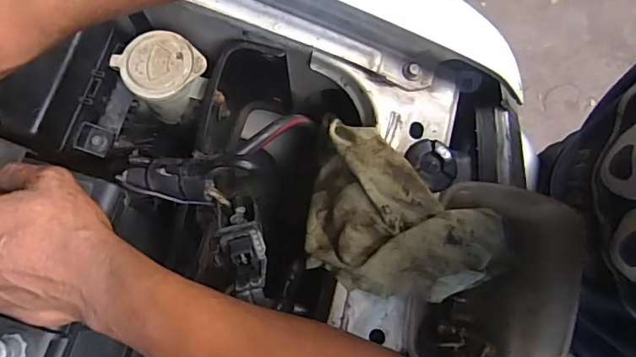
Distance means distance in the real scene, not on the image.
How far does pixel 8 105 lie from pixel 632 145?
444mm

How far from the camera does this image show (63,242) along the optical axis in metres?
0.309

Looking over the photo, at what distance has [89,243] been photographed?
0.314 metres

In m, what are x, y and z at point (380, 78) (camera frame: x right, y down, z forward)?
(0.052, -0.084, 0.410)

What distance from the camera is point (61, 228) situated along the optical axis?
0.310 meters

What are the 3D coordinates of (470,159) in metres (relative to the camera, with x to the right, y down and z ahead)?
(0.137, -0.017, 0.445)

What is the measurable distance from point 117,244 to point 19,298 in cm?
6.7

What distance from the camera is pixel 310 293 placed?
0.411m

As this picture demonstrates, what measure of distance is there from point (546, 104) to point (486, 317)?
1.226m

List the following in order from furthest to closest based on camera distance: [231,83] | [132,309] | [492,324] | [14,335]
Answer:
[231,83], [492,324], [14,335], [132,309]

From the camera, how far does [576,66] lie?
1510 millimetres

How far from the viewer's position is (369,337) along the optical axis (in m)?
0.371

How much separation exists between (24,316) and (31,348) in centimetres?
2.8

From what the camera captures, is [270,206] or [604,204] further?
[270,206]

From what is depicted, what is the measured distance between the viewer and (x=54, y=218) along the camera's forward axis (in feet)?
1.019

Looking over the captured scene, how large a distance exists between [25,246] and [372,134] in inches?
9.90

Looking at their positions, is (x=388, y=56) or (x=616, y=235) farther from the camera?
(x=388, y=56)

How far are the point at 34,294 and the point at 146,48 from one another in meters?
0.200

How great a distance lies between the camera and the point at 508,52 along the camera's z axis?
18.28 inches

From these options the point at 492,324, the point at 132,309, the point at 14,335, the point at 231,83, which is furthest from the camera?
the point at 231,83

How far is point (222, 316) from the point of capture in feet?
0.904

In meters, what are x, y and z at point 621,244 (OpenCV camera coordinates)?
(0.199, 0.043, 0.332)
